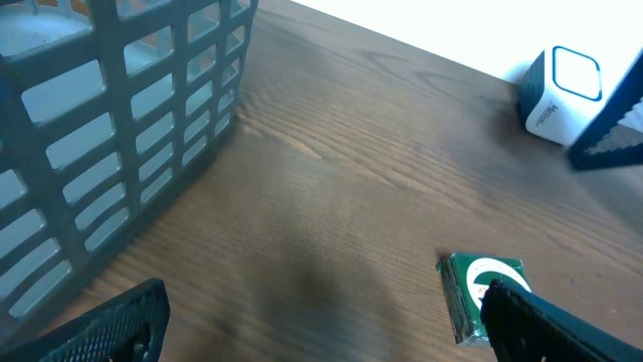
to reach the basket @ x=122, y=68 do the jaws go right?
no
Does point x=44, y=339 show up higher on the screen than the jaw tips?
no
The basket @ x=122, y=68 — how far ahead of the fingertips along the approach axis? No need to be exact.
about 5 centimeters
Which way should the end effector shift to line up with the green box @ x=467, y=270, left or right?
right
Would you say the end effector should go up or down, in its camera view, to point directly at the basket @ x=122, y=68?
up
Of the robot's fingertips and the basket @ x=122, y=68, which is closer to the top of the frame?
the basket @ x=122, y=68
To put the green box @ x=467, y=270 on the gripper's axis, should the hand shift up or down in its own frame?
down
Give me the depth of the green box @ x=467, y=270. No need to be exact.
about 25 centimeters
